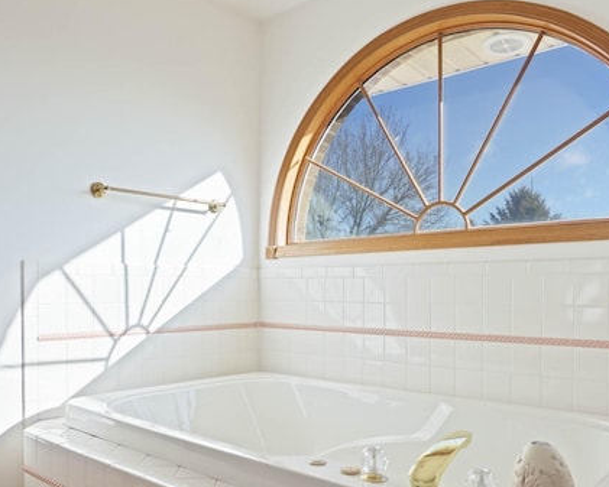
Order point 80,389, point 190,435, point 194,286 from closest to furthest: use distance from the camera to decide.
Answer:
point 190,435 < point 80,389 < point 194,286

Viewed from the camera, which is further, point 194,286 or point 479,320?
point 194,286

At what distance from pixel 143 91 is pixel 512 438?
2.27 meters

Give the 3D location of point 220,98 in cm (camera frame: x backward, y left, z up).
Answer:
(-329, 46, 79)

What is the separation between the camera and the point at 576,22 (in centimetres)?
239

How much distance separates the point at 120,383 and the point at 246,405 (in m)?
0.61

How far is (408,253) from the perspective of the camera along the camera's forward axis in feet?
9.02

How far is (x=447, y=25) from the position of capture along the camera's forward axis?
9.22 feet

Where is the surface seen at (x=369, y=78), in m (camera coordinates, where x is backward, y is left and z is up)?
(-3.14, -0.34, 0.85)

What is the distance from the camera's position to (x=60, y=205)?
253 cm

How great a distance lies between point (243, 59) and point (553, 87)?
5.65 feet

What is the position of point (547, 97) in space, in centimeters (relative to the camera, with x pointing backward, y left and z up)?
(-254, -102, 61)

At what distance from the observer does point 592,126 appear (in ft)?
7.93

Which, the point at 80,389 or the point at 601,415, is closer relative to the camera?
the point at 601,415

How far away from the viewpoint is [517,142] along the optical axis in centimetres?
260

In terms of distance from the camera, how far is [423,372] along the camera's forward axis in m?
2.62

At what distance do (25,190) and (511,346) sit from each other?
2.10 meters

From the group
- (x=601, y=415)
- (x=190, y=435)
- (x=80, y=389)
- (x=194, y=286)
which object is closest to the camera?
(x=190, y=435)

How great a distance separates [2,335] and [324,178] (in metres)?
1.82

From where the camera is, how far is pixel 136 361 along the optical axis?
9.08 feet

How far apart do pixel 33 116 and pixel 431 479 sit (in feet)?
7.00

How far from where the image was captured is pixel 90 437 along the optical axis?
2085 mm
